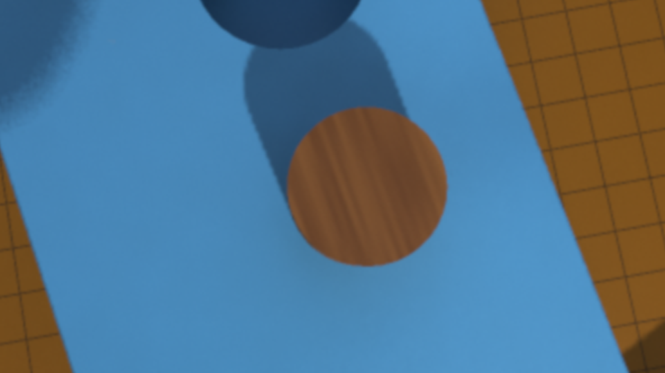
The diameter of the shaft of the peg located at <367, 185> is 2.7 centimetres.
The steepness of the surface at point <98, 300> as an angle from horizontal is 0°.
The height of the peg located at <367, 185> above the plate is 1.6 centimetres.
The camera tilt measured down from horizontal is 85°.
